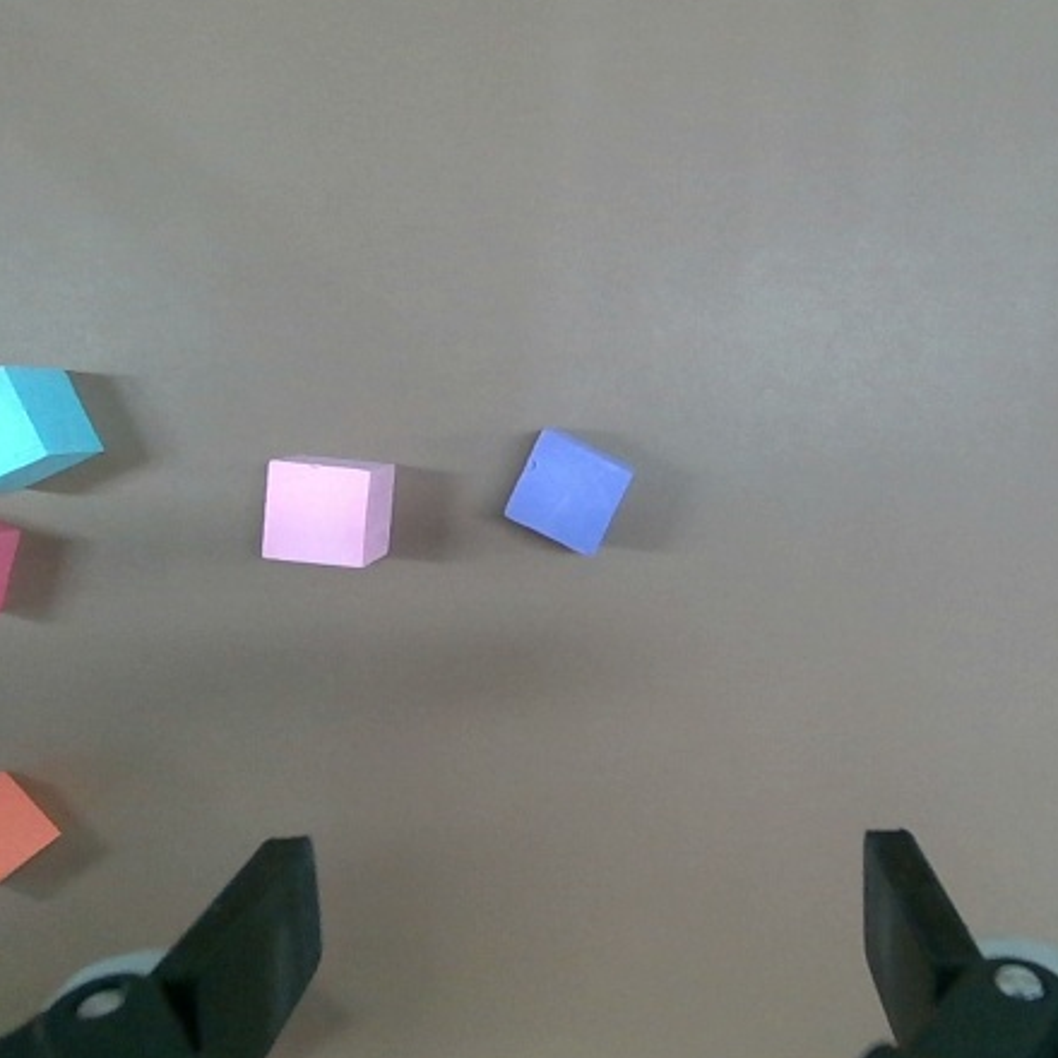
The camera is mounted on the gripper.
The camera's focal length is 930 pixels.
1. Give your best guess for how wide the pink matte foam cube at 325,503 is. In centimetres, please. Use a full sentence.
Measured across, the pink matte foam cube at 325,503 comes to 7.4 centimetres.
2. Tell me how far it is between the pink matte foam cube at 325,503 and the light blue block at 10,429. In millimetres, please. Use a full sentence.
From the pink matte foam cube at 325,503 to the light blue block at 10,429 it is 192 millimetres.
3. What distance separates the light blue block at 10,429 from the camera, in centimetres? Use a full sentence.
The light blue block at 10,429 sits 55.0 centimetres from the camera.
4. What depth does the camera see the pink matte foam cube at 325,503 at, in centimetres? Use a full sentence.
The pink matte foam cube at 325,503 sits 55.7 centimetres from the camera.
